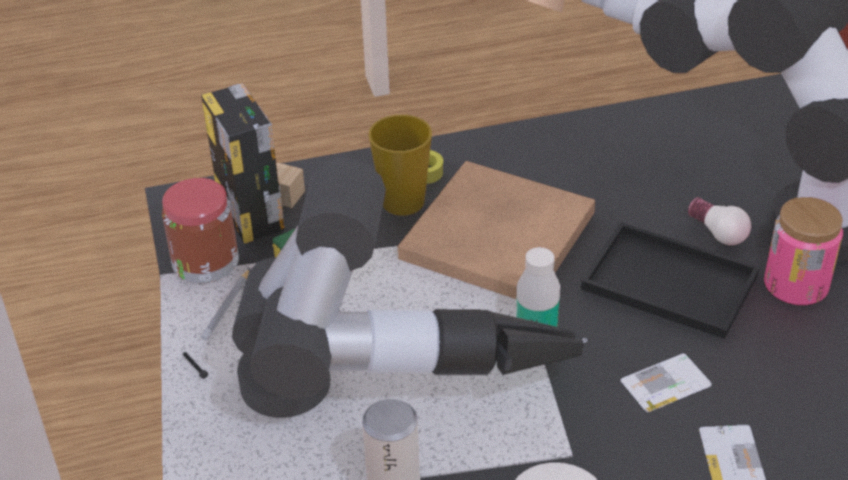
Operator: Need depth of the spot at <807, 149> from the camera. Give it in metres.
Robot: Roughly 1.53 meters.
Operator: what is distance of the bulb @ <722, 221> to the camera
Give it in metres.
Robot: Roughly 1.61 meters.
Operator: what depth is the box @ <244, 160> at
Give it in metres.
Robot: Roughly 1.57 meters.
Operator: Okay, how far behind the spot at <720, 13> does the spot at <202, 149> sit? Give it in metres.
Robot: Roughly 1.62 meters.
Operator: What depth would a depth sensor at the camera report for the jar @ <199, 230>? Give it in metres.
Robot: Roughly 1.54 meters.
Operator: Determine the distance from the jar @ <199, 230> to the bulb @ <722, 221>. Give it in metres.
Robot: Roughly 0.63 meters.
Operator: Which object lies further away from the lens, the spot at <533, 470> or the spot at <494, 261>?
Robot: The spot at <494, 261>.
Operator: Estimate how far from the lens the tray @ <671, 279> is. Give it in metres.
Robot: Roughly 1.58 meters.
